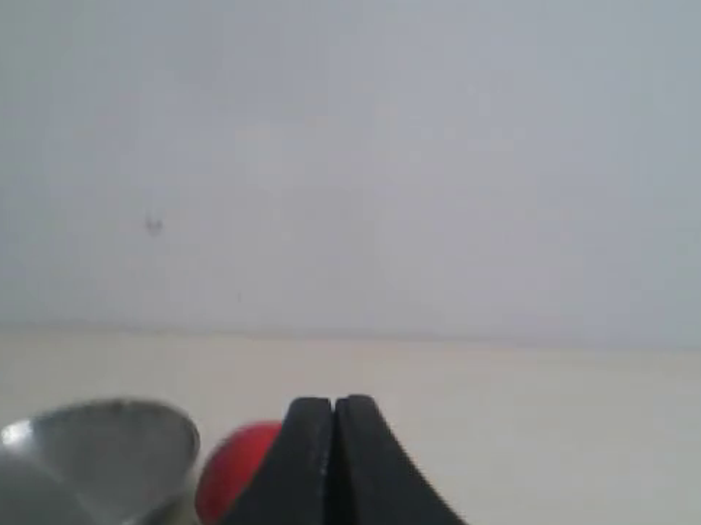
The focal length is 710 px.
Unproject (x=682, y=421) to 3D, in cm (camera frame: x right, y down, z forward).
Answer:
(25.7, 12.3, 57.0)

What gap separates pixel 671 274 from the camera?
0.662 metres

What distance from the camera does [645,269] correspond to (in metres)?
0.667

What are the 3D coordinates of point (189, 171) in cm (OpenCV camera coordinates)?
(-17.4, -9.8, 76.5)

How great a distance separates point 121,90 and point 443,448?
1.623ft

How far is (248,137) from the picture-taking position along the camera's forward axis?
0.732 metres

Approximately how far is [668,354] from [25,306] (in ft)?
2.423

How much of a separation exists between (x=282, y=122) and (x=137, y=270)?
261mm

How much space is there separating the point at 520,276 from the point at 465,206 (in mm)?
87

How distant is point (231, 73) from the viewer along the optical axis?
0.713m

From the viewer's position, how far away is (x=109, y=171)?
0.794 metres

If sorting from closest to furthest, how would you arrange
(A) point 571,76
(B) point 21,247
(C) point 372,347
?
(A) point 571,76, (C) point 372,347, (B) point 21,247

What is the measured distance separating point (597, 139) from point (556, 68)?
0.237ft

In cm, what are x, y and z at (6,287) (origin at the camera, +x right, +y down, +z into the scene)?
(-43.4, 3.2, 89.5)

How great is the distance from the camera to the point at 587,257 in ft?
2.226

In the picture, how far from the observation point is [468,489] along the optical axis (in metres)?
0.514

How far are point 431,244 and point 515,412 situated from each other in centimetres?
19.1

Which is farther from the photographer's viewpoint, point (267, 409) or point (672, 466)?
point (267, 409)

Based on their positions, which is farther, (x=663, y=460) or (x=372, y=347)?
(x=372, y=347)

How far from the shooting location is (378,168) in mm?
705

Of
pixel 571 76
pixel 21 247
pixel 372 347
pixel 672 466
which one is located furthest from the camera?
pixel 21 247

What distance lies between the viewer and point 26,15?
754mm

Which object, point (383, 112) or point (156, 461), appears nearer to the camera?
point (156, 461)
